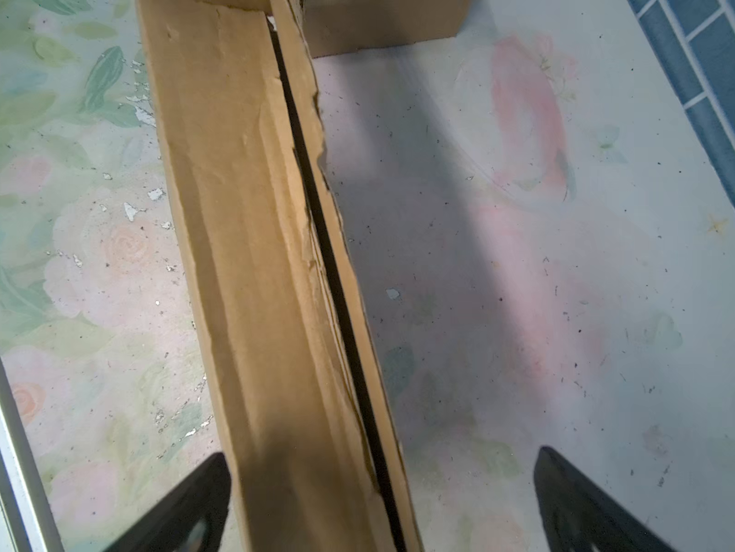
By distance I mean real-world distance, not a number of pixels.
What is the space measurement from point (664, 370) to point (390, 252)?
30.4 cm

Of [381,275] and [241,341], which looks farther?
[381,275]

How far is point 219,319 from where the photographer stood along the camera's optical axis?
113 mm

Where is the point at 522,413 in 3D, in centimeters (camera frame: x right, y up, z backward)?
(14.6, -12.1, -28.3)

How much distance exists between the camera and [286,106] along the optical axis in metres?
0.130

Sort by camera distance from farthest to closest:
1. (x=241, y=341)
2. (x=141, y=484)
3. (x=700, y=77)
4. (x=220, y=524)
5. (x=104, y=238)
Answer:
(x=700, y=77) > (x=104, y=238) > (x=141, y=484) > (x=241, y=341) > (x=220, y=524)

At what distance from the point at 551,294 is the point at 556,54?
256mm

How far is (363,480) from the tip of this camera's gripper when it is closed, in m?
0.025

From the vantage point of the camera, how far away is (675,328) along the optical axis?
12.39 inches

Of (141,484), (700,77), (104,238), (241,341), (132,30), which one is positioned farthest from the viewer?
(700,77)

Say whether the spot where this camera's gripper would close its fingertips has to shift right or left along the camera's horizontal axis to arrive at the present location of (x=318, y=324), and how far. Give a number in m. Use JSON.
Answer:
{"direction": "left", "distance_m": 0.021}

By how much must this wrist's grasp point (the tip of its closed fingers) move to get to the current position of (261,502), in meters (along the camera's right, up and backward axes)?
(-0.038, -0.019, -0.013)

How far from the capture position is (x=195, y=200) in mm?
118

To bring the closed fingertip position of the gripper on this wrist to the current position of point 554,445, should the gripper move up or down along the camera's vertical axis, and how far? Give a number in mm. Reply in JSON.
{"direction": "down", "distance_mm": 95}

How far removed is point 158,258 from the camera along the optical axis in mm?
271

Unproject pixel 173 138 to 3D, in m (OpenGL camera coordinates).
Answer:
(-0.072, 0.048, -0.120)

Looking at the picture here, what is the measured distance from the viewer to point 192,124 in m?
0.123

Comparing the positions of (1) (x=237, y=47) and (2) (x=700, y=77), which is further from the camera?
(2) (x=700, y=77)

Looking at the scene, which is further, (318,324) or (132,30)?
(132,30)

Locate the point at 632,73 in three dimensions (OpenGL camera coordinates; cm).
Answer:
(30.8, 22.0, -36.0)

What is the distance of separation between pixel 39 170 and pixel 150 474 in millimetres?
253

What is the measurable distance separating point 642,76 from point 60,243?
61.2cm

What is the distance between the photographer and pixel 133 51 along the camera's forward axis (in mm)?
299

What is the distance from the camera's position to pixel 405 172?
0.309 metres

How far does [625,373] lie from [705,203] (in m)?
0.215

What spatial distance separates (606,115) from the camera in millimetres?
347

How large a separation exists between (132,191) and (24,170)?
84mm
